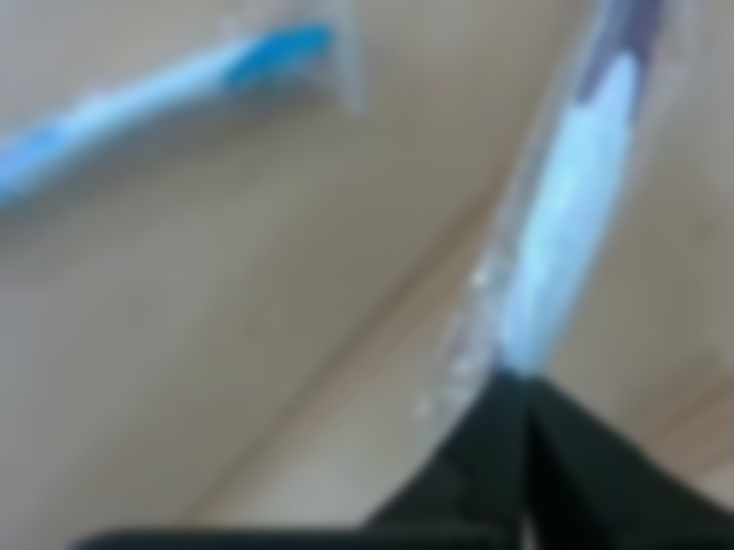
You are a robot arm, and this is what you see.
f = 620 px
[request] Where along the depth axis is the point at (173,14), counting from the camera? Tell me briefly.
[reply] 14.3cm.
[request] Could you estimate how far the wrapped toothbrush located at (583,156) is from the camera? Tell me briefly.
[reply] Somewhere near 12.4cm.
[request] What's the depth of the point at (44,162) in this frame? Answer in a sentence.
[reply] It's roughly 14.9cm from the lens.
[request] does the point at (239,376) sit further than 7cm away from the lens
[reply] yes
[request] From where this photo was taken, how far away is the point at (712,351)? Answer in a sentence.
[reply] Its depth is about 13.0cm.
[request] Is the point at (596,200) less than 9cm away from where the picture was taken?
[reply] no
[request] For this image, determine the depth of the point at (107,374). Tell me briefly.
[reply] About 16.1cm.
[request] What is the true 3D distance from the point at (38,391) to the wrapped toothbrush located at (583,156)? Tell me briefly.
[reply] Approximately 14.3cm.
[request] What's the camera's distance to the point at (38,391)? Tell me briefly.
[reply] 16.5cm.
